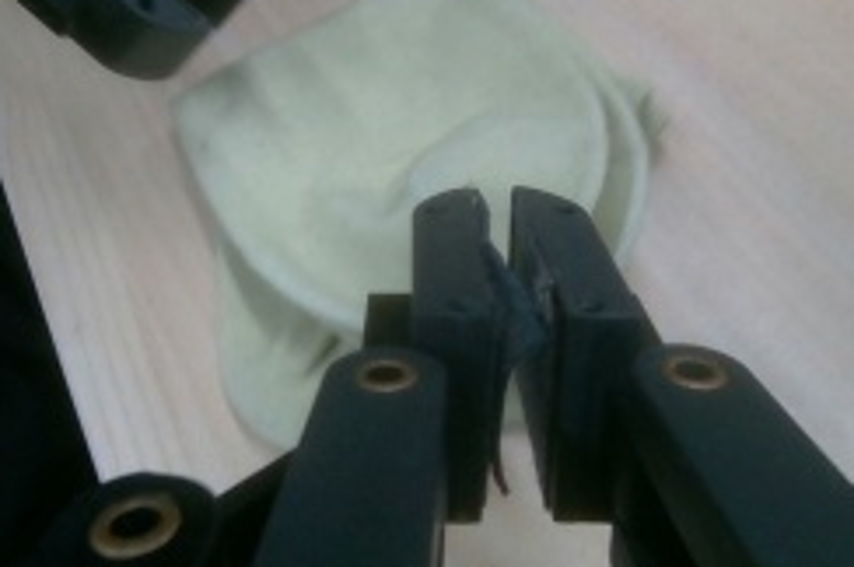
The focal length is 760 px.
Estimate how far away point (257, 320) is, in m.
0.16
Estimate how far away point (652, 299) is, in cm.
14.6
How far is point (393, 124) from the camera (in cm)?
17.1
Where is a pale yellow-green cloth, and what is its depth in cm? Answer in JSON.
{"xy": [435, 92], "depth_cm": 17.2}
